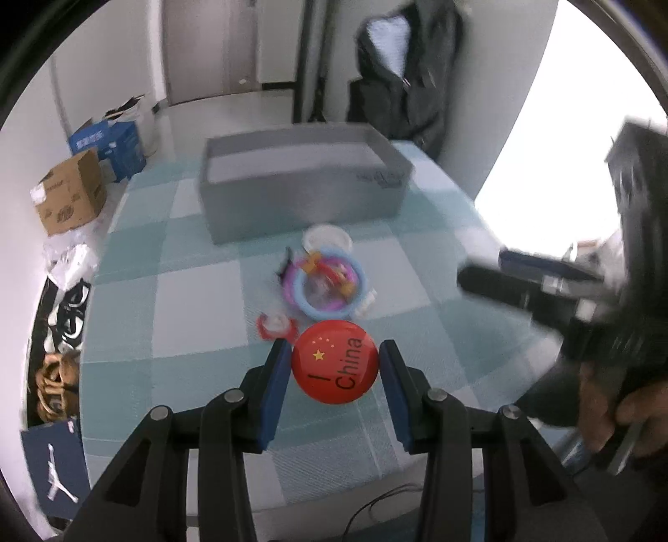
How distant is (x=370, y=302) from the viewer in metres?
0.179

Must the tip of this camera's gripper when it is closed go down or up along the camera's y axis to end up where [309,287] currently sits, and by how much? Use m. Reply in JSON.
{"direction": "up", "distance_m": 0.033}

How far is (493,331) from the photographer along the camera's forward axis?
19.0 centimetres

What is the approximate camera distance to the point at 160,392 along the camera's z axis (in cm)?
13.1

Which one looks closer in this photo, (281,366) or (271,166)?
(281,366)

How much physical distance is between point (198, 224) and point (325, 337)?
181 mm

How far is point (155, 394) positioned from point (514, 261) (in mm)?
285

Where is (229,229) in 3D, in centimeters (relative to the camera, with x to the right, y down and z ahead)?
(-8.7, -4.6, 19.9)

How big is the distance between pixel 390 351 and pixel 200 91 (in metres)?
2.595

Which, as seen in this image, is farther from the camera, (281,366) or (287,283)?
(287,283)

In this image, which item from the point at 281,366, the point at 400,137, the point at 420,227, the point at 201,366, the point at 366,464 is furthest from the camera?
the point at 400,137

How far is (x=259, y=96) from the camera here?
1674 mm

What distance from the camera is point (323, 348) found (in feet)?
0.393

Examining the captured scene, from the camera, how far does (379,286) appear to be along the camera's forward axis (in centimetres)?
20.3

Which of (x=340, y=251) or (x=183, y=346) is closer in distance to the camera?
(x=183, y=346)

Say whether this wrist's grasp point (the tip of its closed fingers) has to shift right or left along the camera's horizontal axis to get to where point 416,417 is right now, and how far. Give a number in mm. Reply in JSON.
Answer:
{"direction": "right", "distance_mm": 26}

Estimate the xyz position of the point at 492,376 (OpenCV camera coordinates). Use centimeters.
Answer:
(12.5, 7.3, 16.6)

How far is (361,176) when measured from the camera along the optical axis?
199 mm

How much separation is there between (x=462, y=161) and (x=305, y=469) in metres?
0.538

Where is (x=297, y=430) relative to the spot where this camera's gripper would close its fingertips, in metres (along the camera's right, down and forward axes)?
(-0.022, 0.052, 0.005)

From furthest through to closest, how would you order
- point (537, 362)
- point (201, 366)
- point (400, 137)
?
1. point (400, 137)
2. point (537, 362)
3. point (201, 366)

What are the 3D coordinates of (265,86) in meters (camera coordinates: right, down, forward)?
(-0.618, -1.799, 1.757)

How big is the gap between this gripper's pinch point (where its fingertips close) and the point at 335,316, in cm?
4.0

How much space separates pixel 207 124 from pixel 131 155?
661 millimetres

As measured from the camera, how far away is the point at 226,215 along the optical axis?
18.7cm

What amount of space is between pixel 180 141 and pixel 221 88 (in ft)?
3.446

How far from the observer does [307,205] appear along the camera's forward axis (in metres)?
0.207
